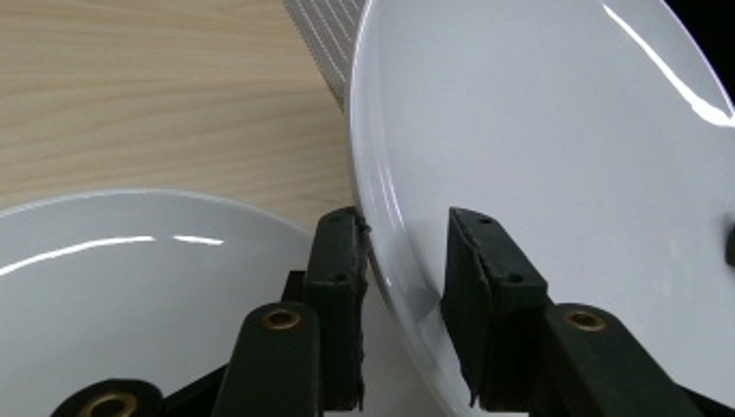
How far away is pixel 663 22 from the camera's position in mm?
210

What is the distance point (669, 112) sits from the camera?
0.208 meters

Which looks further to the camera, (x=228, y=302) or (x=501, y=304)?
(x=228, y=302)

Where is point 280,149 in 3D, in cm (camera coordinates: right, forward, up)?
(-4.5, 24.3, 3.0)

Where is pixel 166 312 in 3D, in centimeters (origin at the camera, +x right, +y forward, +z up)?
(-7.3, 16.8, -3.8)

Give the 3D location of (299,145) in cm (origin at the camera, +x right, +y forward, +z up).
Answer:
(-3.6, 25.1, 3.4)

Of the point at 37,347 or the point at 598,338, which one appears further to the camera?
the point at 37,347

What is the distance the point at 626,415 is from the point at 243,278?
15.4 cm

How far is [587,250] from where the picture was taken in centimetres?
17.4

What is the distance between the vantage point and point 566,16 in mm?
196

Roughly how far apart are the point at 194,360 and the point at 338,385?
108 millimetres

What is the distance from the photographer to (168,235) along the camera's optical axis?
0.174 m

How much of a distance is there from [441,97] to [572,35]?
81mm

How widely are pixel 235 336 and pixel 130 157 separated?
0.091m

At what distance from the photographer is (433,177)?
5.59 inches

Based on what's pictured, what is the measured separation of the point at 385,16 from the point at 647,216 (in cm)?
13.5

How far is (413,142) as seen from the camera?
14.0 centimetres

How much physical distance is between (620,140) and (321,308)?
6.79 inches

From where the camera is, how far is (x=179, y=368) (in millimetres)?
162

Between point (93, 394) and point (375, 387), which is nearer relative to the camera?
point (93, 394)

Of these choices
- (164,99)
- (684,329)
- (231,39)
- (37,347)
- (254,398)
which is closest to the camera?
(254,398)

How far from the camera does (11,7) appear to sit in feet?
0.700

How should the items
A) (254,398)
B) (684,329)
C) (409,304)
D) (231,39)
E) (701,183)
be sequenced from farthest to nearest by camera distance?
(231,39), (701,183), (684,329), (409,304), (254,398)
